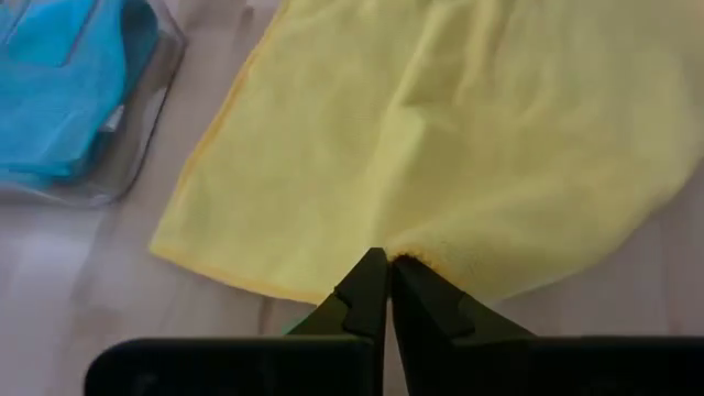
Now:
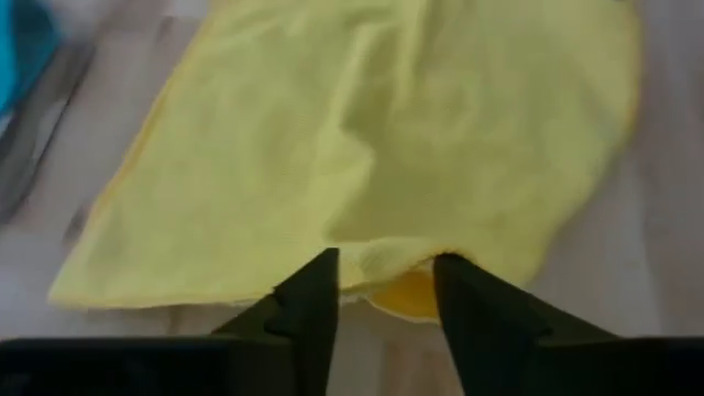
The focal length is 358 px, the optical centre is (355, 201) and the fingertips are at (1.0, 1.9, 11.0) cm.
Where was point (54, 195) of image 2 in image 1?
[160, 175]
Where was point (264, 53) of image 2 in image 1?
[336, 32]
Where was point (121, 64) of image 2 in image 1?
[209, 55]
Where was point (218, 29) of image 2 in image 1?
[294, 9]
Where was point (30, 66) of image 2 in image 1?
[136, 60]
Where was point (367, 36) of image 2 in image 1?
[439, 13]
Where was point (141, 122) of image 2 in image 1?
[224, 97]
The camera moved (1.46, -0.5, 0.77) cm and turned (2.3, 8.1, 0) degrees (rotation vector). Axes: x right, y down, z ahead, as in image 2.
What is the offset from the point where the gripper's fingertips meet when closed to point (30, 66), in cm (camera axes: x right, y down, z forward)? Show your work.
In image 1: (136, 60)
Lens distortion: small
With the camera's turn undone = (136, 60) rotated by (-2.3, -8.1, 0) degrees = (64, 63)
Parallax in x = 64 - 30 = 34 px
Pixels from centre = 64 - 355 = -291 px
Depth = (focal length * move right - pixels from centre * move ahead) / parallax = (358 * 1.46 - (-291) * 0.77) / 34 = (522.68 - (-224.07)) / 34 = 746.75 / 34 = 22.0 cm
Right of the camera ~ -20.3 cm
Down from the camera ~ -8.4 cm
From the fingertips = (right, down, depth) - fingertips = (-20.3, -8.4, 22.0) - (1.0, 1.9, 11.0) = (-21.3, -10.3, 11.0) cm
Would the fingertips close on that exact spot? no
